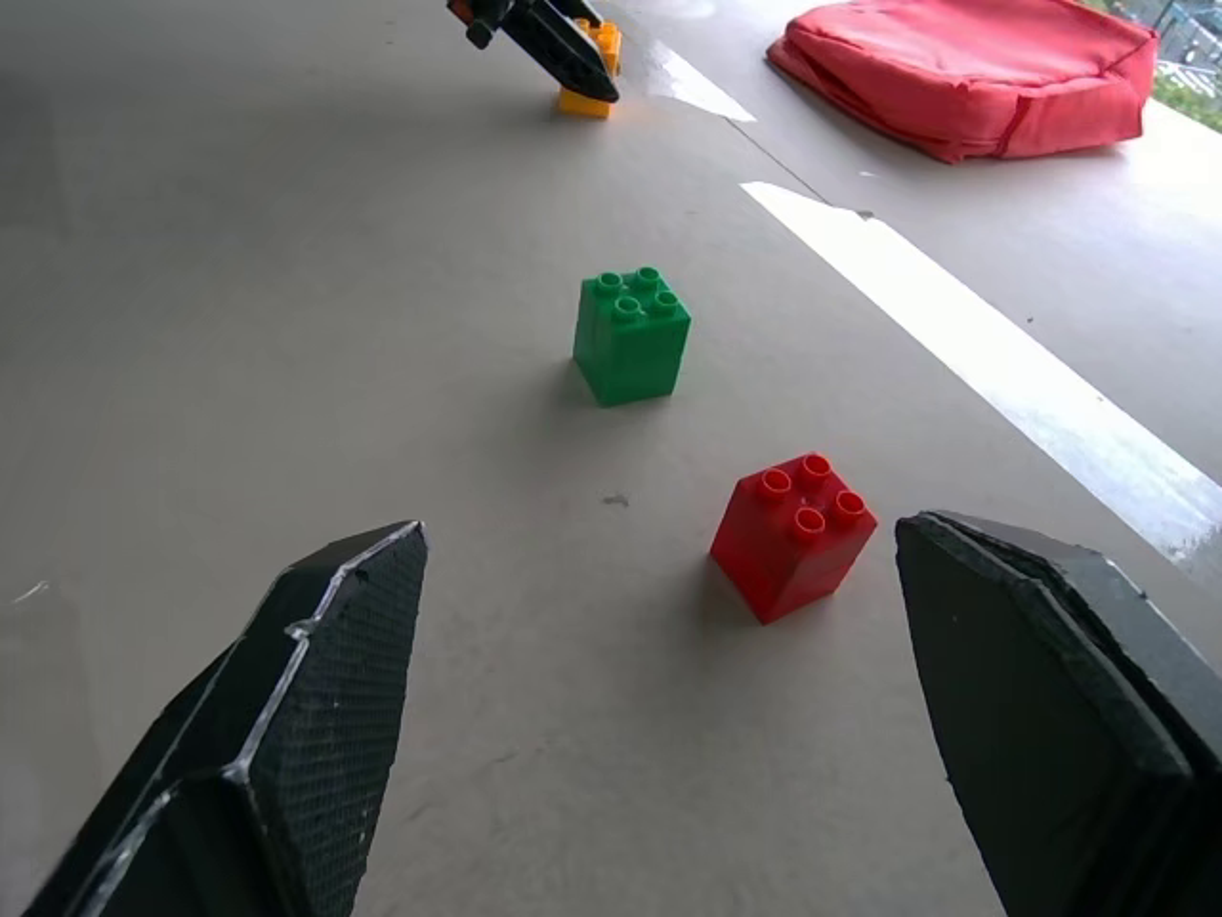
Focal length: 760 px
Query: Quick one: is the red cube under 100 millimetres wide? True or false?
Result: true
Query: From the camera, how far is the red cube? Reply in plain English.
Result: About 202 millimetres.
